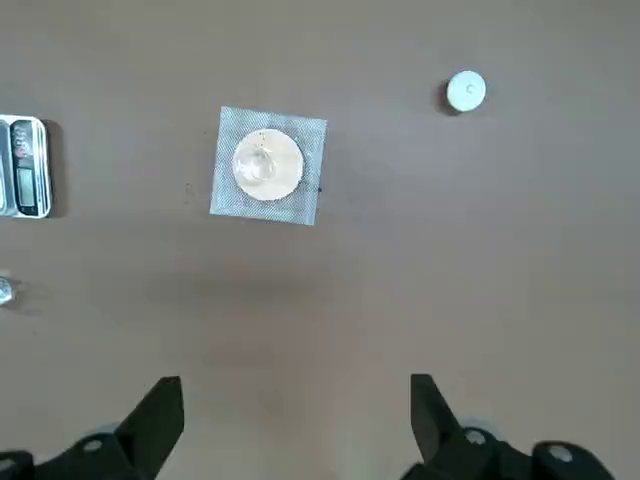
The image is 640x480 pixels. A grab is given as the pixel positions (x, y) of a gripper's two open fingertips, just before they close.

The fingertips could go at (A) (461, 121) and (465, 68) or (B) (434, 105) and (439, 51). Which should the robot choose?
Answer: A

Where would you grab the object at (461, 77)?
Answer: [[447, 73], [472, 116]]

